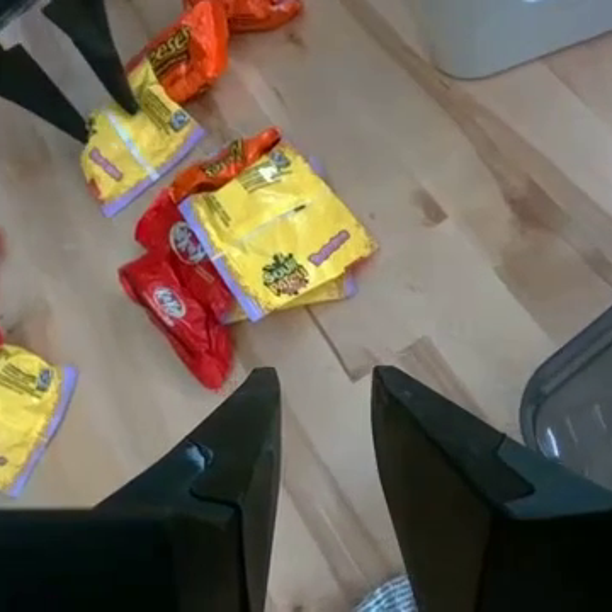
**Question:** Turn this picture through a full turn: is the yellow candy at x=4, y=419 then on the left or right of it?
**Answer:** left

**Question:** If someone blew on the white bin at x=487, y=34 from the side facing the middle of the photo, which way would it drift in the image, left or right?
**Answer:** right

**Question:** If I push the white bin at x=487, y=34 from its right side, will it move toward the centre or away from the centre of the photo?
**Answer:** toward the centre

